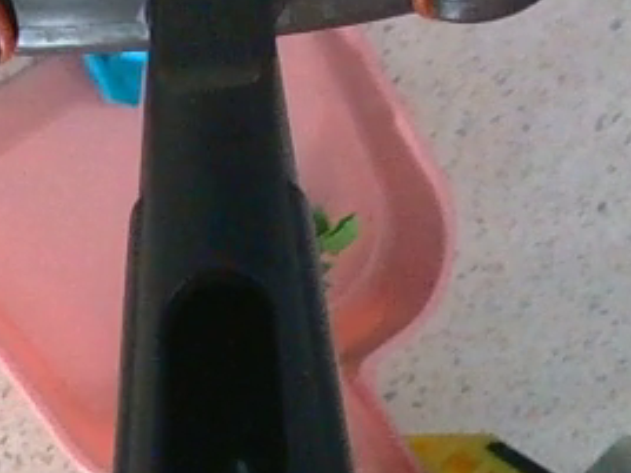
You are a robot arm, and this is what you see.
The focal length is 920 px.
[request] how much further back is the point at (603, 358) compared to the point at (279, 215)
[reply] 26.3 centimeters
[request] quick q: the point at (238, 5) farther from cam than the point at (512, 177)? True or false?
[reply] false
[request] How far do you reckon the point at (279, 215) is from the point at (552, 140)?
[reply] 25.2 centimeters
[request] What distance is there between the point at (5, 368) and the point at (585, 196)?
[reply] 21.8 centimeters
